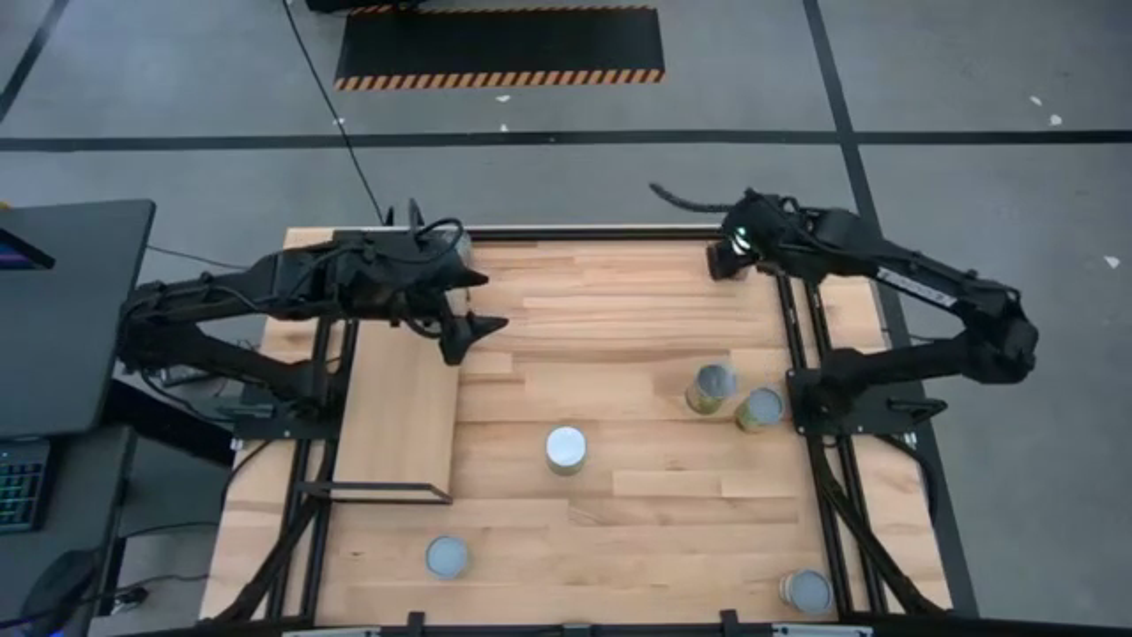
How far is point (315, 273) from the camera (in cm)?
61.7
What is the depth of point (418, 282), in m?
0.663
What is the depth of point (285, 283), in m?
0.593
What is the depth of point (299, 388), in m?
0.886
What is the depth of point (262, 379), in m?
0.835
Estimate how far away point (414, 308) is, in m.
0.675
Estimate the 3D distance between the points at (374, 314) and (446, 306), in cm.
8.7
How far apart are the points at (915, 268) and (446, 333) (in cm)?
56.4
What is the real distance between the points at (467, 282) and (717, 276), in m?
0.383
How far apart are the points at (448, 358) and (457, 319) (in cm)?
4.8
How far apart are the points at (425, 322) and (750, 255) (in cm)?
50.2
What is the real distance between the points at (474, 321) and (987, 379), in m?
0.637
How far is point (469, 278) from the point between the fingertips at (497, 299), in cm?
5.0
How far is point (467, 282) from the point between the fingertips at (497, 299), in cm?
5.1
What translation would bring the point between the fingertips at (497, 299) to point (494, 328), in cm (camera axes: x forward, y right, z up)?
-3.7, 0.0, -3.8
